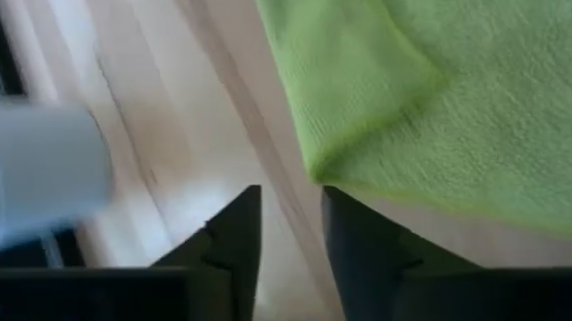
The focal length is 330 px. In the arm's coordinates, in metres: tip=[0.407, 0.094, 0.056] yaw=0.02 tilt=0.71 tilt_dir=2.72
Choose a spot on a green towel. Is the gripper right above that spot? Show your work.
Green towel: at (428, 42)
Where the gripper would land: (351, 179)
Error right in the image: about 0.031 m
Error up in the image: about 0.054 m
Image right, in the arm's axes = (cos(yaw), sin(yaw)) = (cos(0.02), sin(0.02)) = (1.000, 0.020)
Image up, in the arm's axes = (-sin(yaw), cos(yaw)) = (-0.020, 1.000)
Move = error right * image right + error up * image up = 0.031 * (1.000, 0.020) + 0.054 * (-0.020, 1.000) = (0.030, 0.055) m
Goal = tip + move = (0.407, 0.094) + (0.030, 0.055) = (0.437, 0.149) m
Length of the move = sqrt(0.030^2 + 0.055^2) = 0.063 m
Lined up (within 0.02 m)? 0.063 >= 0.02, so no
